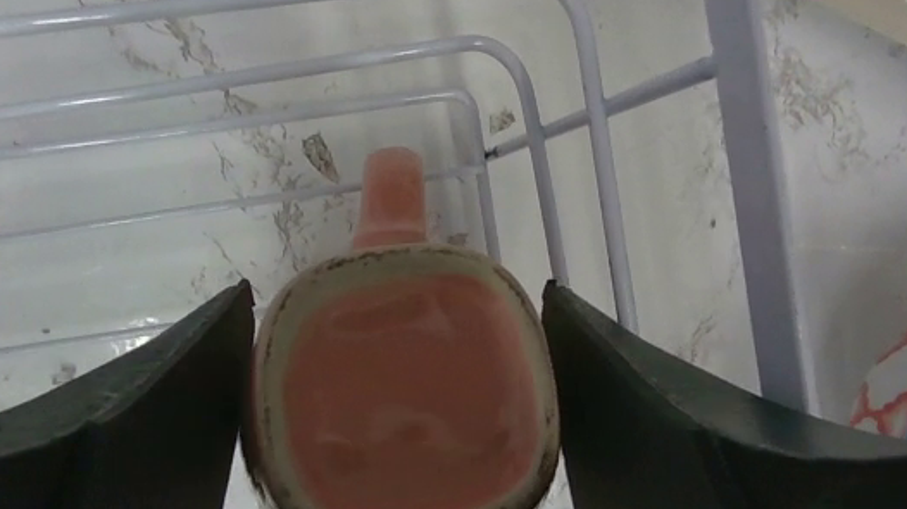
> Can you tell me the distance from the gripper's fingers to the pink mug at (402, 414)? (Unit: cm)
5.0 centimetres
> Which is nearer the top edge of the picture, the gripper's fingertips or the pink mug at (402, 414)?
the gripper's fingertips
